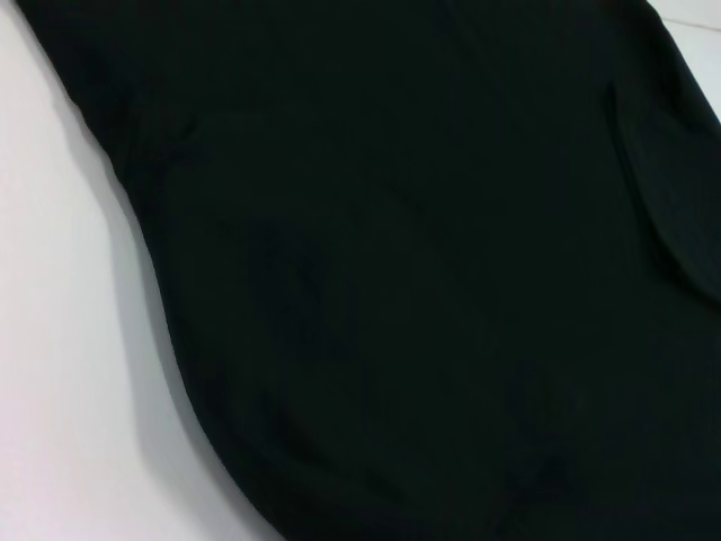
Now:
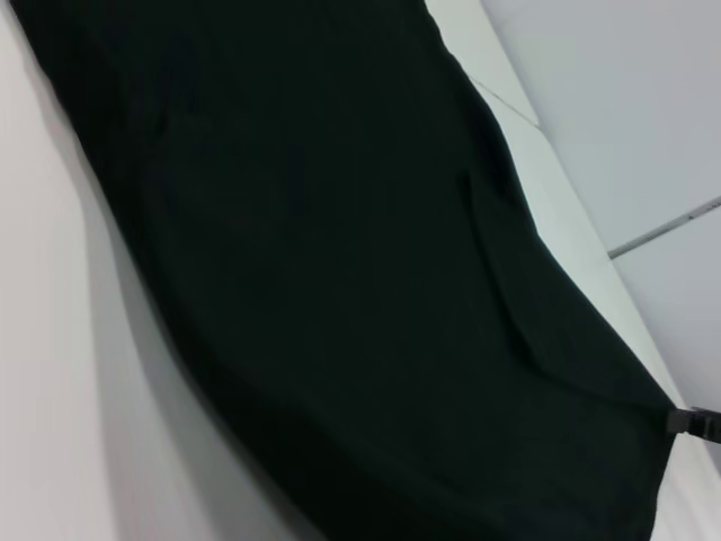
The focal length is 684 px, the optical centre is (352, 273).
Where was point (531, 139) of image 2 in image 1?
out of view
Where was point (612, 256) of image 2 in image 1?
out of view
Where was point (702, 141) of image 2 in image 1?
out of view
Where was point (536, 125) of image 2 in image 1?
out of view
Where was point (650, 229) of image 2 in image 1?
out of view
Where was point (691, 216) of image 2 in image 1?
out of view
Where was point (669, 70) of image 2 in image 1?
out of view
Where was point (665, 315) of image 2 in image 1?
out of view
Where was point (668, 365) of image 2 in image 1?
out of view
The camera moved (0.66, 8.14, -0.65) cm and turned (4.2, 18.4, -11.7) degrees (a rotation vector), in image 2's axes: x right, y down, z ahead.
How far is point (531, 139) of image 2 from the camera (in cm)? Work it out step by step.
In image 1: out of view, so can't triangulate
Estimated depth ≈ 86.6 cm
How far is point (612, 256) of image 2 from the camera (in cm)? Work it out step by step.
In image 1: out of view, so can't triangulate
Estimated depth ≈ 90.8 cm
